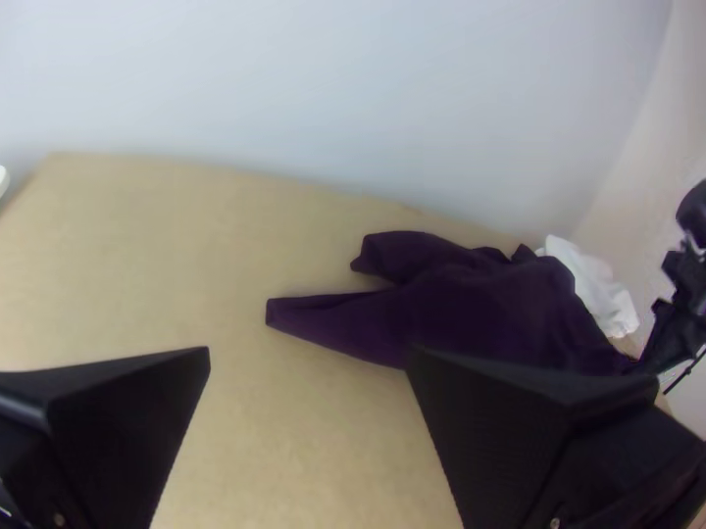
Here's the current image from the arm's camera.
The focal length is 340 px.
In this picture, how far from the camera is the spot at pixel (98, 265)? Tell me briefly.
From the lens, the spot at pixel (98, 265) is about 241 mm away.

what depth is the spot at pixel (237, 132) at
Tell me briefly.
From the lens, the spot at pixel (237, 132) is about 603 mm away.

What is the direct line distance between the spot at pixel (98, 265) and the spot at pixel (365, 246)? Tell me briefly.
Going straight from the spot at pixel (98, 265) to the spot at pixel (365, 246) covers 285 mm.

